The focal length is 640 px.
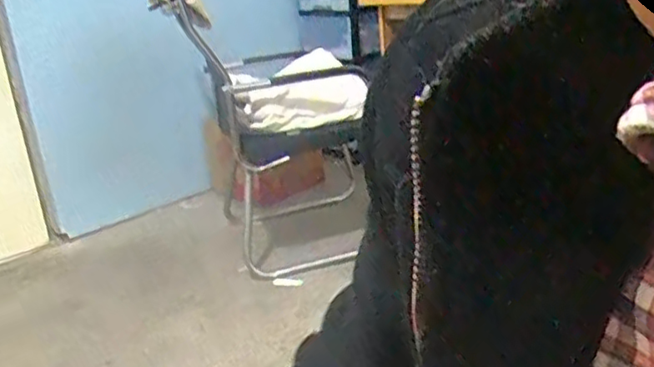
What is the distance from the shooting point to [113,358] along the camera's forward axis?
152.8 cm

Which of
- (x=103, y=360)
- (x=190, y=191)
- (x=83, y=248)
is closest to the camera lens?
(x=103, y=360)

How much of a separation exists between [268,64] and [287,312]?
0.68m

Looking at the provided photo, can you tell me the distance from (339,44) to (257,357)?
876mm

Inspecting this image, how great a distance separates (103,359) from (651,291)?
152.8 cm

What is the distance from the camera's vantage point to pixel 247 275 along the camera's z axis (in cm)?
180.9

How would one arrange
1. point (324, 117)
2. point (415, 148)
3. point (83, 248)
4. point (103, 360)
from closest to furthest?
point (415, 148) → point (103, 360) → point (324, 117) → point (83, 248)

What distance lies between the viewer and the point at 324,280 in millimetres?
1894

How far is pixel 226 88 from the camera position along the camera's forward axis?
1.49m

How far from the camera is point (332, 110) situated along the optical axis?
67.57 inches

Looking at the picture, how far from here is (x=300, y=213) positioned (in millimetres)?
2258

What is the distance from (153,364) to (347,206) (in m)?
0.87

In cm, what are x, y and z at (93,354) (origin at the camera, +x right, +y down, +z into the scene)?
(-56.5, 41.4, 155.1)

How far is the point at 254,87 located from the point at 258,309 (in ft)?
1.97

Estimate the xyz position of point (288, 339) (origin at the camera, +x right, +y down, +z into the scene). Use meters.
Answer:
(-0.105, 0.422, 1.743)

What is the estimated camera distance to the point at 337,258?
194.8cm

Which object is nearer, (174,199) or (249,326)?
(249,326)

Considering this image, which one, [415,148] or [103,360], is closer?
[415,148]

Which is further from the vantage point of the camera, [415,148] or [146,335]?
[146,335]

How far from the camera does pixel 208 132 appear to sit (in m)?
2.36

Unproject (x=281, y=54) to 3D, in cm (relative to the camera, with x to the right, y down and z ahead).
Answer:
(-12.1, -34.4, 171.1)

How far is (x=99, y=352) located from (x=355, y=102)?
36.47 inches

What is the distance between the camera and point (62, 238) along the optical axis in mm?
2187
